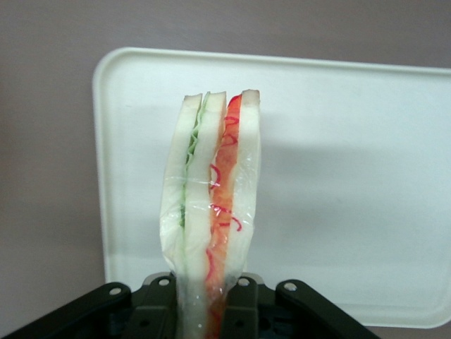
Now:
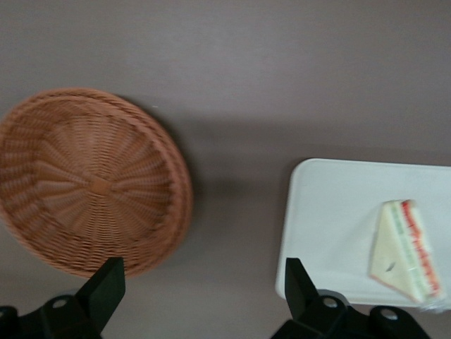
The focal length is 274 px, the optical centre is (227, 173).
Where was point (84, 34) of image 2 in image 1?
out of view
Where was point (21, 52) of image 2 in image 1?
out of view
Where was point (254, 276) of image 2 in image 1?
[77, 275]
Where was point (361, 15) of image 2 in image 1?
out of view
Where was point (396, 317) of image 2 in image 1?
on the gripper
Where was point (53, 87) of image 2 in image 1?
out of view
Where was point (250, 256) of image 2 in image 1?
[63, 241]
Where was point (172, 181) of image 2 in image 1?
out of view
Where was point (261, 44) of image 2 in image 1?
out of view
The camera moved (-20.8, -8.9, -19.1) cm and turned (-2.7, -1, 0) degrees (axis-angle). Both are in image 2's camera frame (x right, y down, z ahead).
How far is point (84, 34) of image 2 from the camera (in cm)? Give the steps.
Match in image 1: out of view, so can't triangulate
Depth ≈ 37.7 cm
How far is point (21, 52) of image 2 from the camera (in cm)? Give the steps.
Match in image 1: out of view, so can't triangulate
Depth ≈ 38.6 cm
